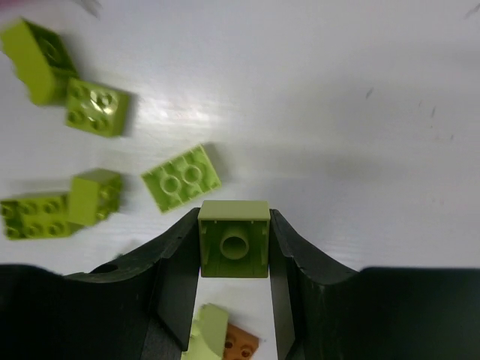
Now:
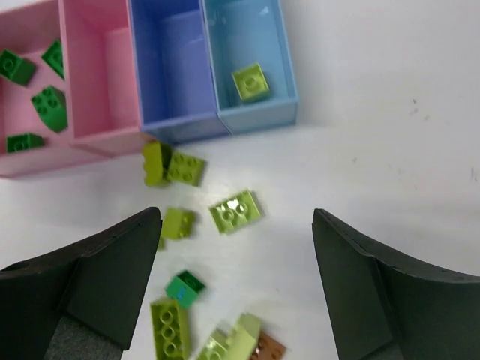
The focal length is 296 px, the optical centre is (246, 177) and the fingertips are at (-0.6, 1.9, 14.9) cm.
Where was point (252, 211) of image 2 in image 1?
[209, 175]
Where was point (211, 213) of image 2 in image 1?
[146, 182]
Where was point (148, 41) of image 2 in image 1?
out of view
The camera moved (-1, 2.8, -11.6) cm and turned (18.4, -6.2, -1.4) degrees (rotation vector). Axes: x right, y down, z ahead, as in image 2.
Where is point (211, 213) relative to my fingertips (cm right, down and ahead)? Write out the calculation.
Same point in image 1: (146, 182)
Lens distortion: small
Without the rotation = (146, 182) rotated by (-18.4, 6.2, 1.4) degrees = (175, 277)
Disparity in y = 277 - 213 = 64 px
Pixels from centre = 277 - 177 = 100 px
Depth = (focal length * move down - pixels from centre * move ahead) / disparity = (296 * 2.8 - 100 * (-11.6)) / 64 = (828.8 - (-1160)) / 64 = 1988.8 / 64 = 31.1 cm
Right of the camera = (x - centre x) * depth / focal length = (211 - 246) * 31.1 / 296 = -3.7 cm
Down from the camera = (y - centre y) * depth / focal length = (213 - 177) * 31.1 / 296 = 3.8 cm
From the fingertips = (right, down, depth) - fingertips = (-3.7, 3.8, 31.1) - (-0.6, 1.9, 14.9) = (-3.1, 1.9, 16.2) cm
Between the fingers? no
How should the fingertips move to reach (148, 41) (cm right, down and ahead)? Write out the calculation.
Same point in image 1: out of view, so can't triangulate
Estimated depth ≈ 32.4 cm
Right of the camera ≈ -10.9 cm
Down from the camera ≈ -15.1 cm
From the fingertips = (right, down, depth) - fingertips = (-10.9, -15.1, 32.4) - (-0.6, 1.9, 14.9) = (-10.3, -17.0, 17.5) cm
Between the fingers? no
